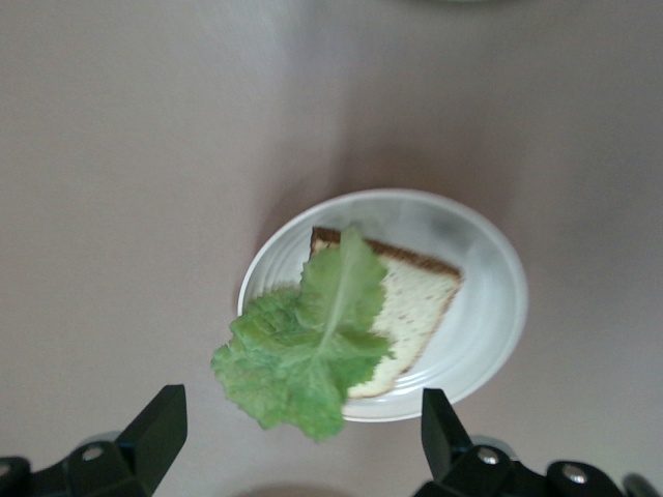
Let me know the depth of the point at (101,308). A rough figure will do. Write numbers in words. thirty-one centimetres
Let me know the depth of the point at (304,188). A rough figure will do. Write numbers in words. twenty-six centimetres
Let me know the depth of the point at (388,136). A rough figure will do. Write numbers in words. twenty-five centimetres
